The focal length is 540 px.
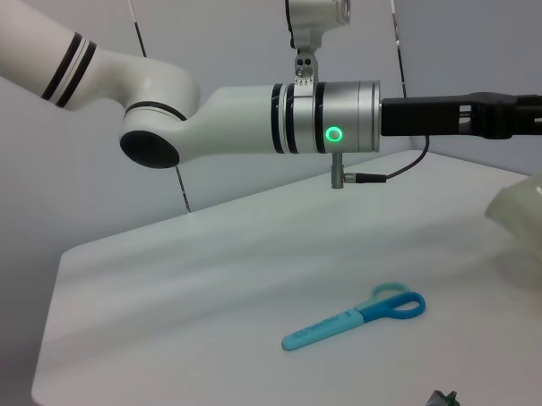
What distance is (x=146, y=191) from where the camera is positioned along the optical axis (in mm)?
850

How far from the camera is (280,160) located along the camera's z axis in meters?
0.89

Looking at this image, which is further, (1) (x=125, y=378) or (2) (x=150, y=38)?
(2) (x=150, y=38)

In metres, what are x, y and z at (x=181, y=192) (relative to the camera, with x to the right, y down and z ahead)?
(-0.143, -0.016, 0.866)

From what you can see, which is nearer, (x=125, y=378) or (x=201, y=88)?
(x=125, y=378)

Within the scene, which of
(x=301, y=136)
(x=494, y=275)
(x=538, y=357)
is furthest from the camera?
(x=494, y=275)

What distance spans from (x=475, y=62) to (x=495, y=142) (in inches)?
4.34

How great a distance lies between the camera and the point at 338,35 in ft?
2.82

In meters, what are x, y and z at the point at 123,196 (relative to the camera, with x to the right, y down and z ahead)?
(-0.229, -0.010, 0.843)

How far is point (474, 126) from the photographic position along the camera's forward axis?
406 millimetres

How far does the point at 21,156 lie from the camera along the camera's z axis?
0.79 metres

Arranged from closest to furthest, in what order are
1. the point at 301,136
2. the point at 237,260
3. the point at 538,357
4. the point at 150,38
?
1. the point at 538,357
2. the point at 301,136
3. the point at 237,260
4. the point at 150,38

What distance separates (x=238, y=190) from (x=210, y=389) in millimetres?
512

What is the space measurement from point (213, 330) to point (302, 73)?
23.6 cm

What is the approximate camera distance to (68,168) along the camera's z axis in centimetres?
81.2

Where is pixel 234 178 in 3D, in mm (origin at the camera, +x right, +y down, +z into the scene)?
(-60, -40, 882)

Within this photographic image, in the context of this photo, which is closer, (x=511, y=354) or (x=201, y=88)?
(x=511, y=354)

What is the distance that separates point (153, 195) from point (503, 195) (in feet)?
1.76

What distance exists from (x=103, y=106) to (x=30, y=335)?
378mm

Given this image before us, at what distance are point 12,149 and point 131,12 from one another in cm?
26.0

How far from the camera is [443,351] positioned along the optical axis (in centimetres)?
38.6

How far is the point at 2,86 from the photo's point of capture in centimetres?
75.9

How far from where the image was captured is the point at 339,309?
471 mm
